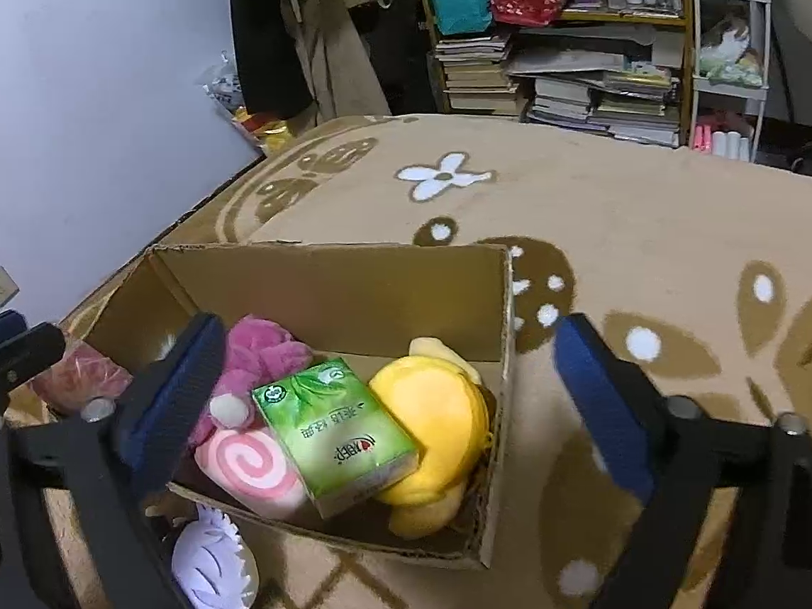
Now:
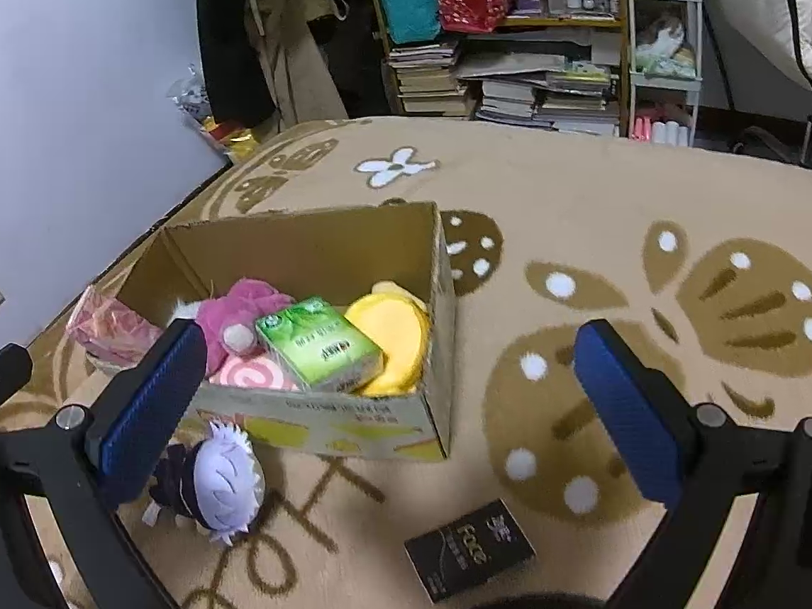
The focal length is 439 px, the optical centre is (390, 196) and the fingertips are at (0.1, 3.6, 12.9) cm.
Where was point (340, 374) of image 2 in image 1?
[358, 482]
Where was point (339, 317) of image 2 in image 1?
[363, 391]
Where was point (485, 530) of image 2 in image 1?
out of view
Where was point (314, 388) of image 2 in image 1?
[322, 499]
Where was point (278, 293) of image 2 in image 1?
[290, 339]
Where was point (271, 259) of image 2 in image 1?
[284, 296]
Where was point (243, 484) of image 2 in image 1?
[229, 587]
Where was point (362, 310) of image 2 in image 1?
[396, 379]
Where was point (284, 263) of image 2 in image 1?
[300, 302]
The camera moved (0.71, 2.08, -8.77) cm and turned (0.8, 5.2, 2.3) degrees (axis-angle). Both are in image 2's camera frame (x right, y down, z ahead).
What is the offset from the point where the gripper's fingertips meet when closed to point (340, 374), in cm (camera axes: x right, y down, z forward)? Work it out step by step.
In image 1: (358, 482)
Lens distortion: too large to triangulate
Depth ≈ 24.4 cm
Right of the camera ≈ -3.0 cm
Down from the camera ≈ 10.6 cm
From the fingertips = (right, down, depth) - fingertips = (-3.0, 10.6, 24.4) - (0.1, 3.6, 12.9) = (-3.1, 7.0, 11.5) cm
If I closed now, would that point be between the fingertips? no
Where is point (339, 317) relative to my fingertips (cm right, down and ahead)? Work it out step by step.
In image 1: (363, 391)
Lens distortion: too large to triangulate
Depth ≈ 28.8 cm
Right of the camera ≈ -3.5 cm
Down from the camera ≈ 8.2 cm
From the fingertips = (right, down, depth) - fingertips = (-3.5, 8.2, 28.8) - (0.1, 3.6, 12.9) = (-3.6, 4.6, 15.9) cm
If I closed now, would that point be between the fingertips? no
